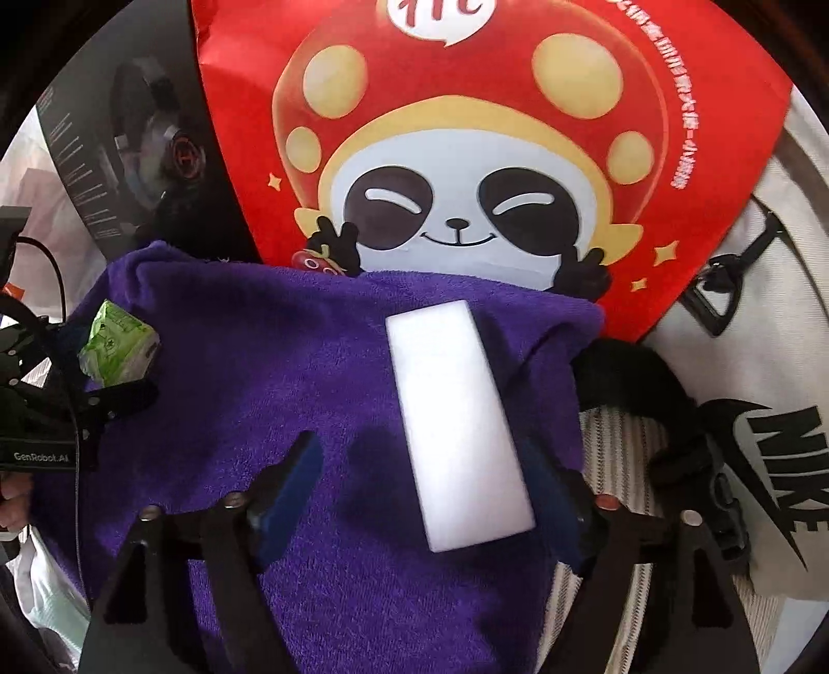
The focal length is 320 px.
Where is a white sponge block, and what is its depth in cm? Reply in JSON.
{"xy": [473, 497], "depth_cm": 8.0}
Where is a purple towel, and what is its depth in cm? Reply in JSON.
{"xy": [266, 354], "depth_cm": 15.7}
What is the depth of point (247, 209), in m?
0.134
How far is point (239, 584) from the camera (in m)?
0.043
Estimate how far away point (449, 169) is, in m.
0.098
